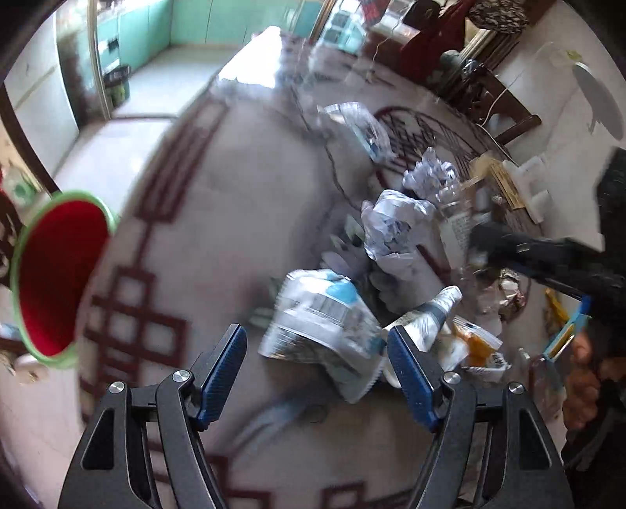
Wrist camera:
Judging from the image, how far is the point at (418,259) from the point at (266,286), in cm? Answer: 16.0 centimetres
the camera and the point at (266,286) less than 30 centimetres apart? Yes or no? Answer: yes
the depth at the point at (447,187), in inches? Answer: 9.4 inches
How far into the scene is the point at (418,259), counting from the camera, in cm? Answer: 24.0 centimetres
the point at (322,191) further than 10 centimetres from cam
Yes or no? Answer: yes
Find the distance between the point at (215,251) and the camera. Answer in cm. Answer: 17.7 centimetres
